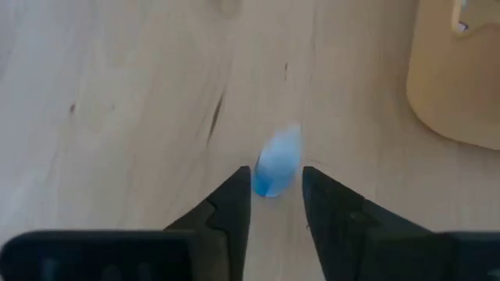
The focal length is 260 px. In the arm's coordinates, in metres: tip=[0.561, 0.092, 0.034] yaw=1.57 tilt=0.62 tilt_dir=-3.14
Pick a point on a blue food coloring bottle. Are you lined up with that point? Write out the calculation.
Blue food coloring bottle: at (276, 165)
Spot straight below the gripper: (271, 185)
Error right in the image ≈ 0.002 m
Error up in the image ≈ 0.009 m
Image right, in the arm's axes = (cos(yaw), sin(yaw)) = (cos(1.57), sin(1.57)) = (0.001, 1.000)
Image up, in the arm's axes = (-sin(yaw), cos(yaw)) = (-1.000, 0.001)
Move = error right * image right + error up * image up = 0.002 * (0.001, 1.000) + 0.009 * (-1.000, 0.001) = (-0.009, 0.002) m
New position = tip + move = (0.561, 0.092) + (-0.009, 0.002) = (0.552, 0.094) m
Distance to move = sqrt((-0.009)^2 + 0.002^2) = 0.009 m
Lined up (within 0.02 m)? 0.009 < 0.02, so yes
